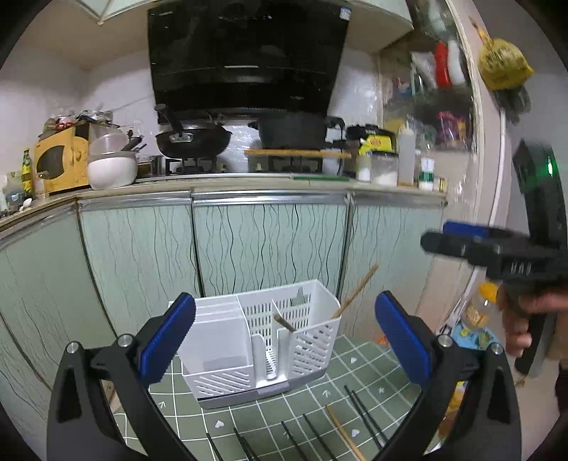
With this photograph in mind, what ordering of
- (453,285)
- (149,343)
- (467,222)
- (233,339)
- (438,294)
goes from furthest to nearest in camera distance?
(438,294), (453,285), (467,222), (233,339), (149,343)

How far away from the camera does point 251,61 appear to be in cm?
73.9

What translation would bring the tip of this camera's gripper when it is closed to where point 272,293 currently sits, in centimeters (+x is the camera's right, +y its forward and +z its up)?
(-1.8, 20.3, -5.6)

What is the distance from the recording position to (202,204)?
1.848 feet

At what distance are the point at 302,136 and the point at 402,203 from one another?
1.413 ft

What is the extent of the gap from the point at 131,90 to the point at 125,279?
42.75 inches

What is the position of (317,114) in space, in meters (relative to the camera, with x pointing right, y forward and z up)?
(0.176, 0.994, 0.624)

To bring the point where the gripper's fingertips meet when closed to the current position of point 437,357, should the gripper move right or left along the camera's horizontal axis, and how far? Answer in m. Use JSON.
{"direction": "right", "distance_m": 0.057}

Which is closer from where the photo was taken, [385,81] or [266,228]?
[266,228]

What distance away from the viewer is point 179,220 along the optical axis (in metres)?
0.565

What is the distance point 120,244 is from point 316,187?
631 mm

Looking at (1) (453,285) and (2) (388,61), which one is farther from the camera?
(2) (388,61)

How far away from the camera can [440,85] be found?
591mm

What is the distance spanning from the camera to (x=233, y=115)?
3.199 ft

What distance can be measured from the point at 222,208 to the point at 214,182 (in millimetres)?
77

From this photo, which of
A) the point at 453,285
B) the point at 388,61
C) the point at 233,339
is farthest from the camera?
the point at 388,61

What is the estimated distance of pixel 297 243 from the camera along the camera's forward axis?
63.9 cm

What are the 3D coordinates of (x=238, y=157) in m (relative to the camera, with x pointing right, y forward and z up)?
(-0.239, 1.076, 0.403)

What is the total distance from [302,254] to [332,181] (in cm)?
23.4

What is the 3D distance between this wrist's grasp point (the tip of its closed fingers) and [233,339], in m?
0.177

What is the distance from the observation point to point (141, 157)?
0.792m

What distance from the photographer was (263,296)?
328mm

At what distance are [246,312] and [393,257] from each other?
1.896ft

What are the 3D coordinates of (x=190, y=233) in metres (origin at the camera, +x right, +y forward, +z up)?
(-0.266, 0.581, 0.005)

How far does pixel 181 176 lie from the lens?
0.613m

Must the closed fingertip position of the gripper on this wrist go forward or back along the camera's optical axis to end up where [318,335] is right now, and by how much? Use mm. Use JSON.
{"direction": "forward", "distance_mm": 160}

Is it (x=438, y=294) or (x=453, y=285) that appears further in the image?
(x=438, y=294)
